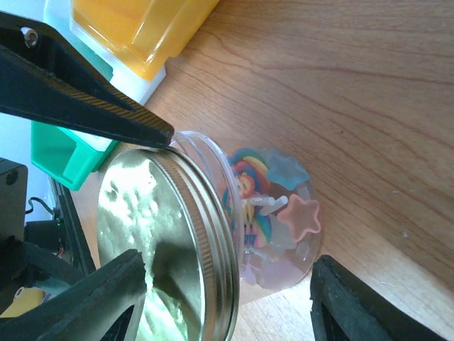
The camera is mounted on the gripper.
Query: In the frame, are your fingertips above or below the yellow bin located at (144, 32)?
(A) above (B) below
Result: B
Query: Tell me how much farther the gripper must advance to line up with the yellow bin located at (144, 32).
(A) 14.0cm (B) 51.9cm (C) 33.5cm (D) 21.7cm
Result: A
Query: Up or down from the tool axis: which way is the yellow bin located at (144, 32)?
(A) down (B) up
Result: B
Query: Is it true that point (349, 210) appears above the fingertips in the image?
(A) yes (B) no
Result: A
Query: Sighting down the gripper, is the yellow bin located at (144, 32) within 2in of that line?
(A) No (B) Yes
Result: A
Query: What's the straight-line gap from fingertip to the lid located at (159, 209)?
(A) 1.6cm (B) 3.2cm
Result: B
